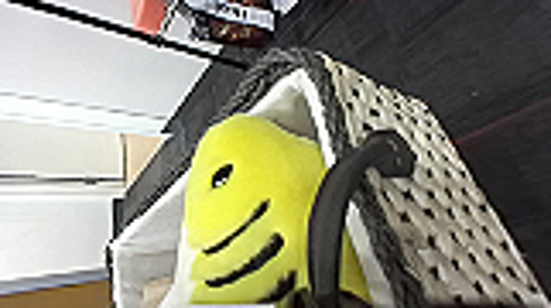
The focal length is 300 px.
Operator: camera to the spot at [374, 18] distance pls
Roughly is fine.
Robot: I'd say 1.00 m.
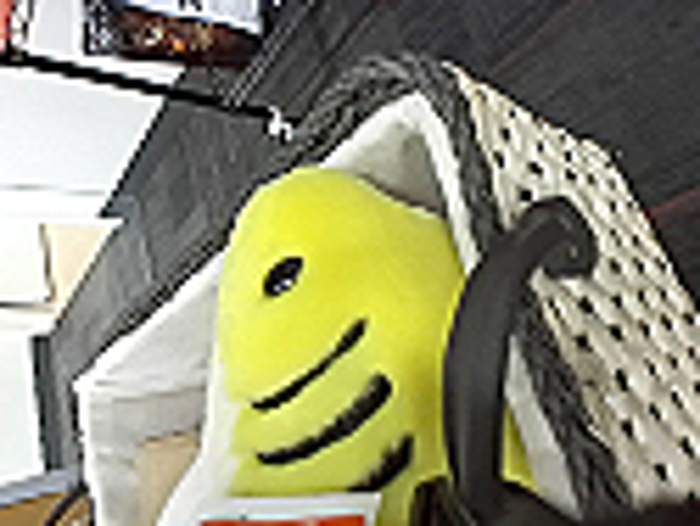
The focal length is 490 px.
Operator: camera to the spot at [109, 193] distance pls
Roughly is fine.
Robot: I'd say 1.95 m.
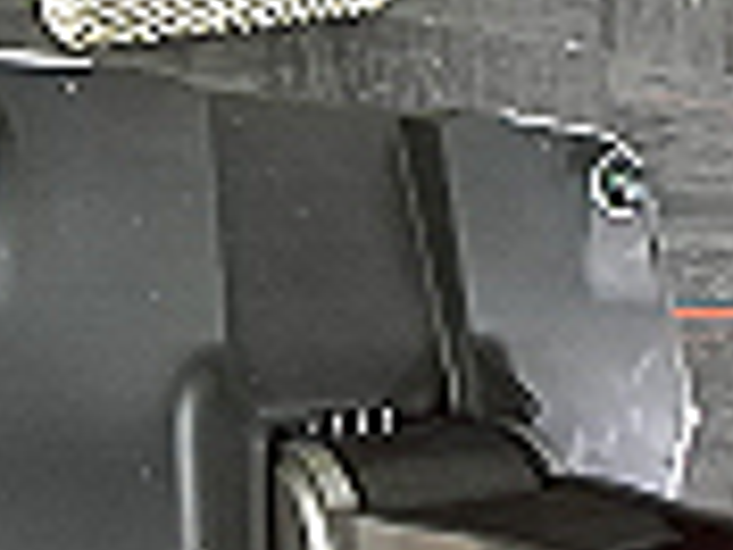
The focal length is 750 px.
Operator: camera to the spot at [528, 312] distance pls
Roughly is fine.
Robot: I'd say 0.59 m.
